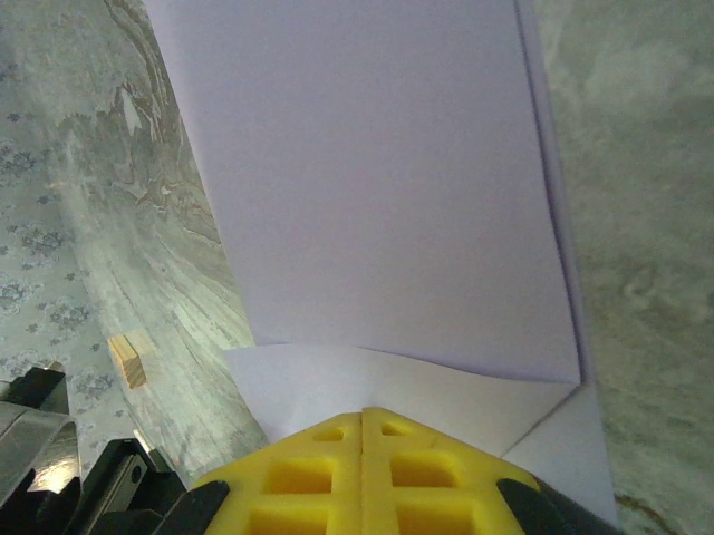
Give me the depth of the little tan wooden block at (x=128, y=359). Give it in centimeters. Digits only.
Answer:
37.9
What depth does the camera see the spot at (x=76, y=137) at? Give it in centimeters. Digits only.
Answer:
29.8
Depth to the spot at (x=336, y=44), please. Give it in centimeters. Digits only.
Answer:
6.8
how far away is the spot at (x=70, y=460) from the camera in this shot
Give it in centimeters. Digits only.
Answer:
11.7
what is distance of the spot at (x=409, y=328) to the camera
Give it in centimeters. Digits only.
Answer:
7.6
